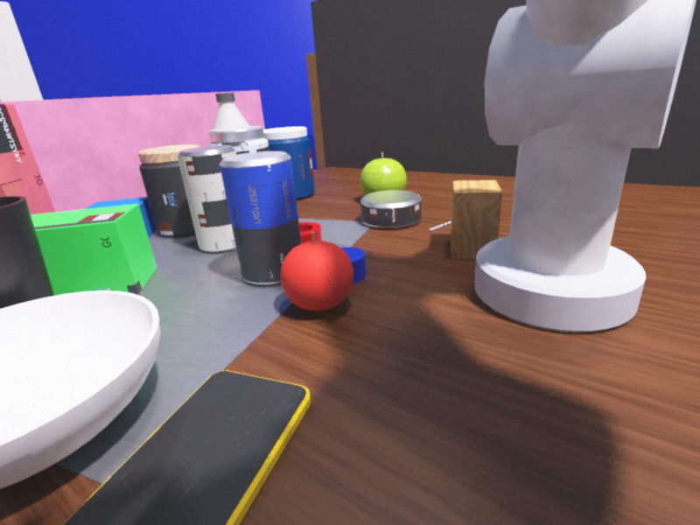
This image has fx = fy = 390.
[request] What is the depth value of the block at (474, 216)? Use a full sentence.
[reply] The block at (474, 216) sits 15.5 inches from the camera.
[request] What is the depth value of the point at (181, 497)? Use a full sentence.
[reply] The point at (181, 497) sits 6.8 inches from the camera.
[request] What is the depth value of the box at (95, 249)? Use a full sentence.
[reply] The box at (95, 249) sits 14.2 inches from the camera.
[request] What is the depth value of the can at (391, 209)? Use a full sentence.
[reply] The can at (391, 209) sits 19.7 inches from the camera.
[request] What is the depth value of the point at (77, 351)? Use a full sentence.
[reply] The point at (77, 351) sits 10.9 inches from the camera.
